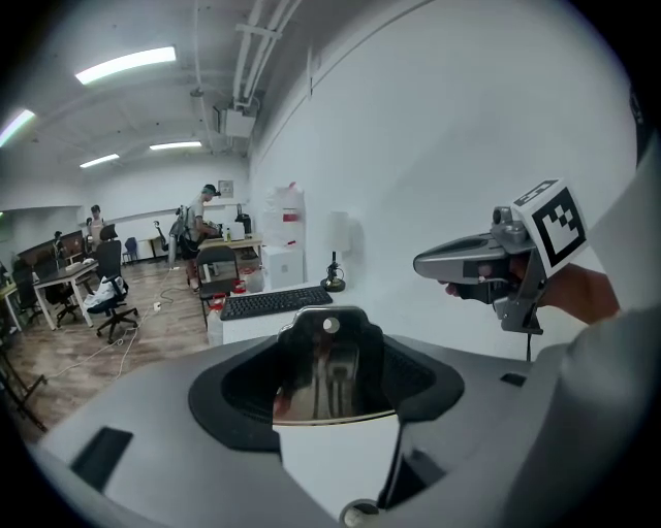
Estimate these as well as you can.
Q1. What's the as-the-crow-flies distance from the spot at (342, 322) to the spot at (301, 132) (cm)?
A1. about 150.6 cm

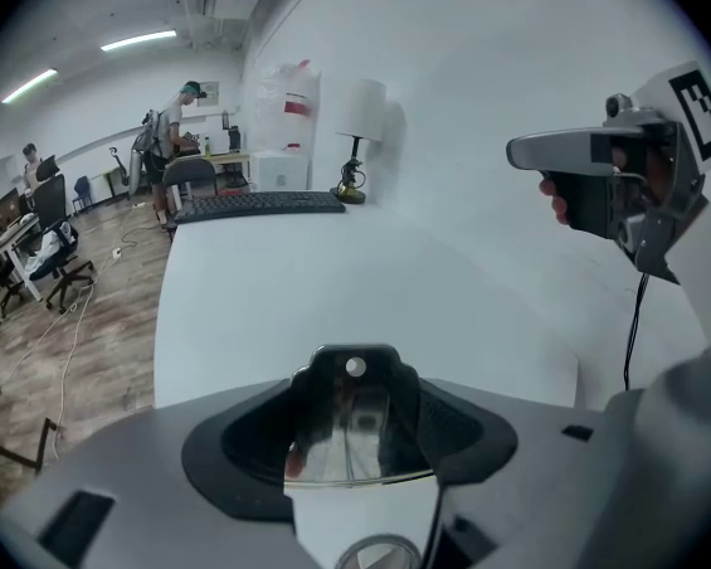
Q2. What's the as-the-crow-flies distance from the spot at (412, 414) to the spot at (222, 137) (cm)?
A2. about 247.9 cm

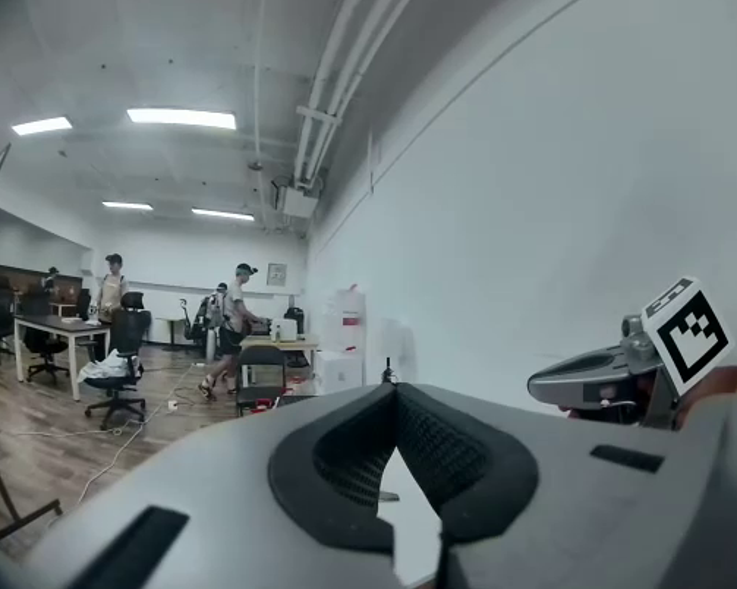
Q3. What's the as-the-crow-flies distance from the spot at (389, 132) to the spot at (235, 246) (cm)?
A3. about 505.7 cm

